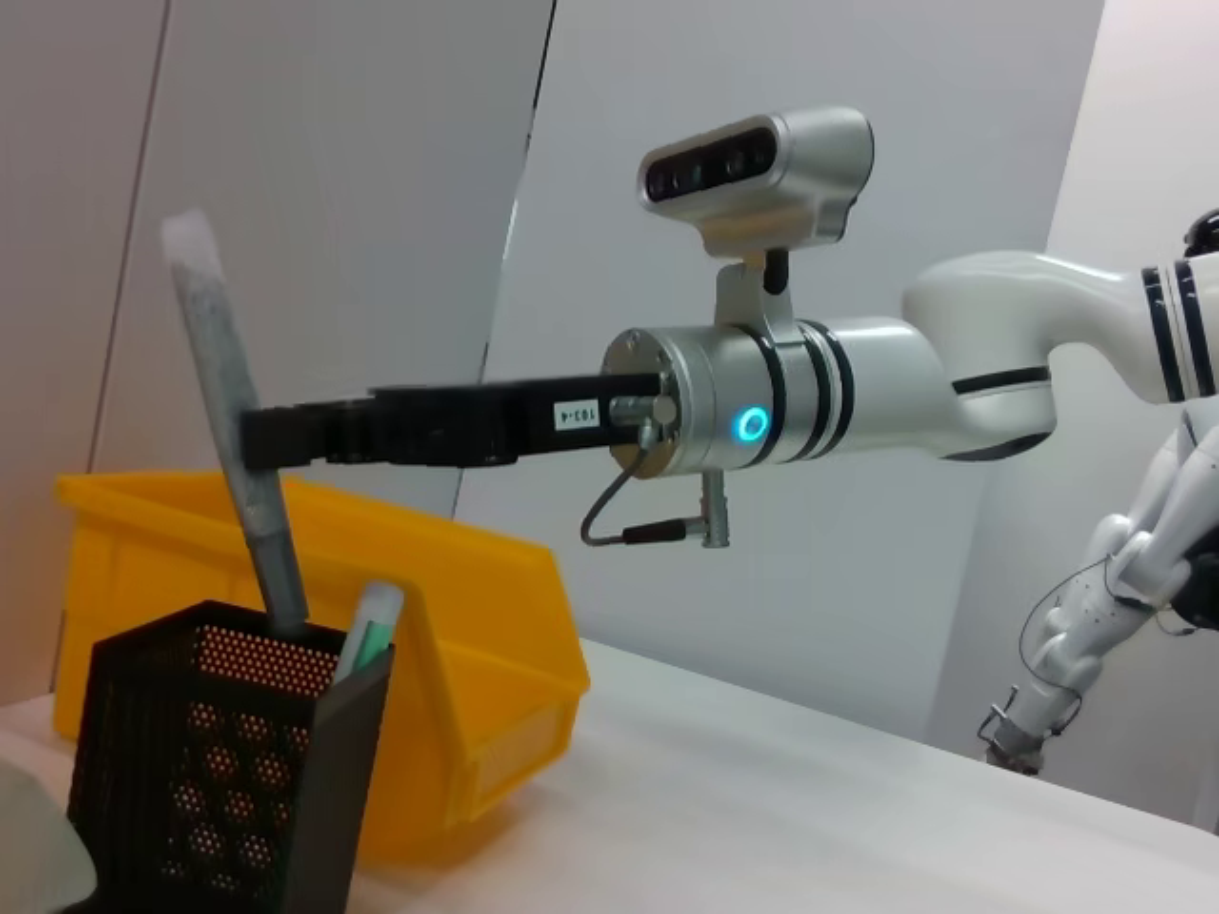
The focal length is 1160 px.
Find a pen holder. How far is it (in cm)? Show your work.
Pixel: (221, 775)
Endpoints: (79, 746), (365, 790)
Span in pixels = √((365 - 79)² + (790 - 746)²) = 289 px
Physical span ≈ 9.3 cm
Distance from the camera = focal length · physical span / span in pixels = 1160 · 9.3 / 289 = 37.3 cm
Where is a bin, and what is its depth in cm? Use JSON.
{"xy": [488, 684], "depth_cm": 58.1}
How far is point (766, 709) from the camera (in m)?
0.82
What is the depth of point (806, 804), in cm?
65.2
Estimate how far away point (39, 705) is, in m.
0.57
